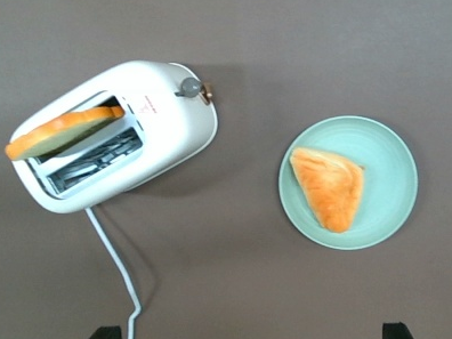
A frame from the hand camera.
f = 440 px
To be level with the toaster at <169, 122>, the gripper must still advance 370 mm.
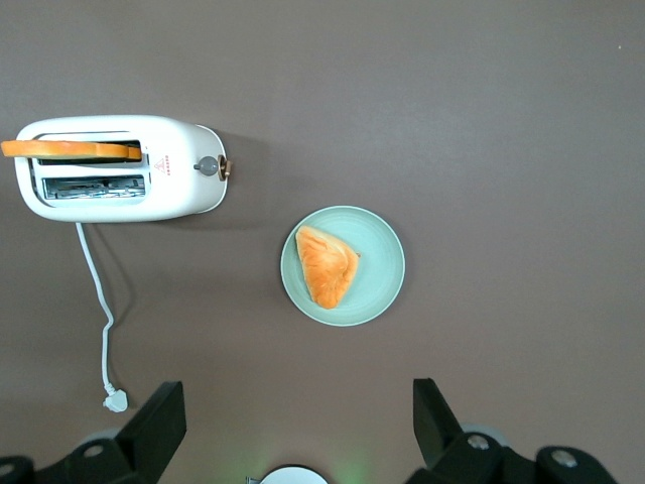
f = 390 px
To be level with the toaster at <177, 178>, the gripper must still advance 331 mm.
